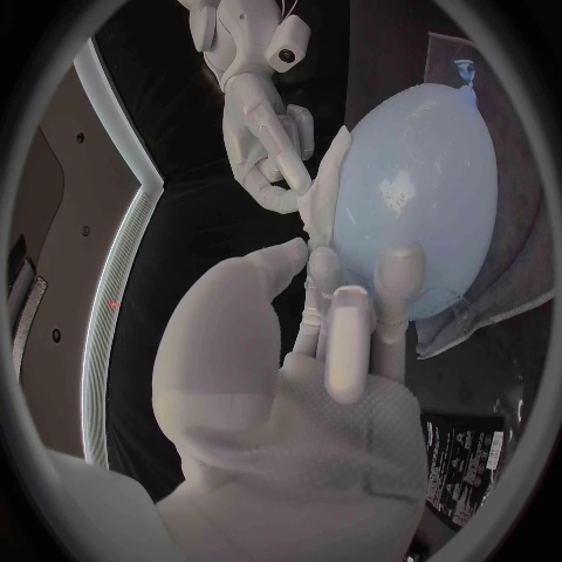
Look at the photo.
<question>What is the depth value of the surface at x=176, y=179?</question>
<answer>The camera sees the surface at x=176, y=179 at a depth of 1.25 m.</answer>
